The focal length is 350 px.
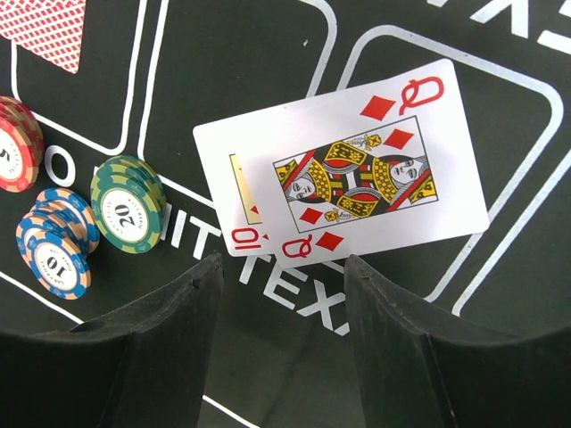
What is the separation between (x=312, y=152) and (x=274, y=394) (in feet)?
0.452

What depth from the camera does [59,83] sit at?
168 millimetres

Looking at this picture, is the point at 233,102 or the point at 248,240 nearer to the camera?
the point at 233,102

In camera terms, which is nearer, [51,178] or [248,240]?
[248,240]

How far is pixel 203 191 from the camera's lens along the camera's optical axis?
163mm

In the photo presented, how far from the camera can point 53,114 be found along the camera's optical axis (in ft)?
0.578

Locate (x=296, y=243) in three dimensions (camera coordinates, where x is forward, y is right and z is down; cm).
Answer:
(15.7, 0.5, 1.2)

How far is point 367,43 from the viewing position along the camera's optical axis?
0.394 ft

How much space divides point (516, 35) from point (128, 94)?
0.498 ft

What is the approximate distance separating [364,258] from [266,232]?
0.045 meters

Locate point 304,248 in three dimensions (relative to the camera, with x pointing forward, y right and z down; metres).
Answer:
(0.156, 0.008, 0.014)

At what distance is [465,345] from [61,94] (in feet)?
0.650

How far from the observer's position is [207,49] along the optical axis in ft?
0.457

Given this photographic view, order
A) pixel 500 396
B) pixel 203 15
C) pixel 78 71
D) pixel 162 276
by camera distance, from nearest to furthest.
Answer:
1. pixel 500 396
2. pixel 203 15
3. pixel 78 71
4. pixel 162 276

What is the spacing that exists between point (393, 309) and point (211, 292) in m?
0.069

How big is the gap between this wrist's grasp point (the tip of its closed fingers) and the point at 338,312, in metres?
0.038

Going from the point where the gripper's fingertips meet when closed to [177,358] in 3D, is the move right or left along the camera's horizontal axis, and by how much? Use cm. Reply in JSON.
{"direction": "left", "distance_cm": 2.7}

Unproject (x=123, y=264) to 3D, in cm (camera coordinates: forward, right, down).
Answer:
(19.8, -9.2, 2.7)

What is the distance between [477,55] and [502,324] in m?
0.102

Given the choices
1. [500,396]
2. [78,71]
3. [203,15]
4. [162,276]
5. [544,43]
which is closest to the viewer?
[500,396]

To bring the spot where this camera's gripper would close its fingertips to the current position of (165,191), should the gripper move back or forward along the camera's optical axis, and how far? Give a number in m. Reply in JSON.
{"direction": "forward", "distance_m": 0.021}

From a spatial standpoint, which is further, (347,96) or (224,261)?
(224,261)

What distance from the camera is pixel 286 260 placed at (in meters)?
0.161

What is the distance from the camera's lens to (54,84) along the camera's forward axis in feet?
0.555

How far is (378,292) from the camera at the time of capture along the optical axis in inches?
3.94

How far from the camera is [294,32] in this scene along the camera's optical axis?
12.7 cm

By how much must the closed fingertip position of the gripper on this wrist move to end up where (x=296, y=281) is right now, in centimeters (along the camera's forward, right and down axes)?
(1.4, 0.6, 1.0)
